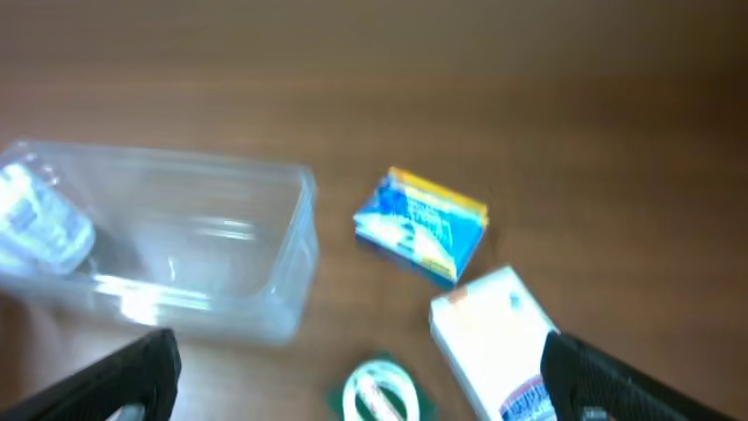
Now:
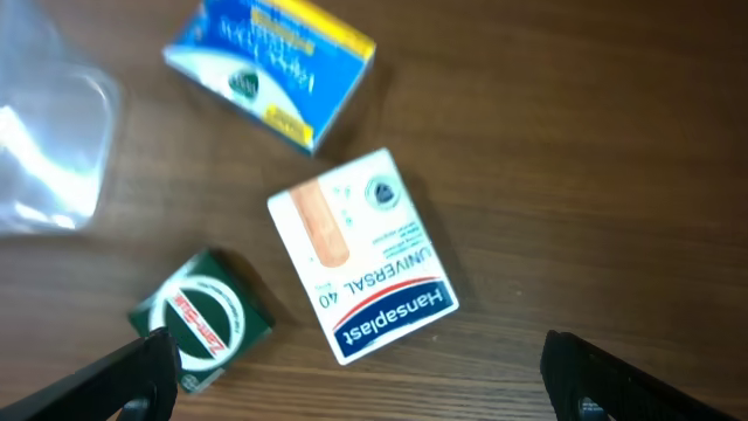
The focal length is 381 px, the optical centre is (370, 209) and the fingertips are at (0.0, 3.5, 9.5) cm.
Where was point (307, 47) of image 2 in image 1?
[444, 208]
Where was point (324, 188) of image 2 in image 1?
[470, 294]
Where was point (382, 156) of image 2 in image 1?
[509, 270]
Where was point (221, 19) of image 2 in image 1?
[387, 195]
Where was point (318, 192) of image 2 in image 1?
[467, 295]
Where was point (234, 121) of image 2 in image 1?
[392, 267]
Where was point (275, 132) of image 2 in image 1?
[426, 271]
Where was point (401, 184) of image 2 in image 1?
[525, 289]
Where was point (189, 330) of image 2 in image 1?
[374, 413]
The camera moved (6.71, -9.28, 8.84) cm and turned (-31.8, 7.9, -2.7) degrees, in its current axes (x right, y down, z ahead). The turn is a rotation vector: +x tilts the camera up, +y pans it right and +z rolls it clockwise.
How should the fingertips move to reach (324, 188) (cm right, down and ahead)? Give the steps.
Same point in image 1: (470, 294)
Lens distortion: small
Without the rotation = (470, 294) rotated by (31.8, -7.9, 2.7) degrees = (417, 80)
Parallax in y = 80 − 188 = -108 px
Pixels from centre = 80 − 209 = -129 px
Depth = (focal length × move down − pixels from centre × move ahead) ÷ parallax = (381 × (-9.28) − (-129) × 8.84) ÷ (-108) = (-3535.68 − (-1140.36)) ÷ (-108) = -2395.32 ÷ (-108) = 22.2 cm
Right of the camera = (x − centre x) × depth ÷ focal length = (324 − 370) × 22.2 ÷ 381 = -2.7 cm
Down from the camera = (y − centre y) × depth ÷ focal length = (188 − 209) × 22.2 ÷ 381 = -1.2 cm
From the fingertips = (right, down, depth) − fingertips = (-2.7, -1.2, 22.2) − (0.0, 3.5, 9.5) = (-2.7, -4.7, 12.7) cm
Between the fingers? no
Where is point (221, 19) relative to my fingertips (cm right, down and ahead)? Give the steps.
Same point in image 1: (387, 195)
Lens distortion: small
Without the rotation = (387, 195) rotated by (31.8, -7.9, 2.7) degrees = (338, -48)
Parallax in x = 338 − 221 = 117 px
Pixels from centre = 338 − 370 = -32 px
Depth = (focal length × move right − pixels from centre × move ahead) ÷ parallax = (381 × 6.71 − (-32) × 8.84) ÷ 117 = (2556.51 − (-282.88)) ÷ 117 = 2839.39 ÷ 117 = 24.3 cm
Right of the camera ≈ -9.6 cm
Down from the camera ≈ -12.3 cm
From the fingertips = (right, down, depth) − fingertips = (-9.6, -12.3, 24.3) − (0.0, 3.5, 9.5) = (-9.6, -15.8, 14.8) cm
Between the fingers? no
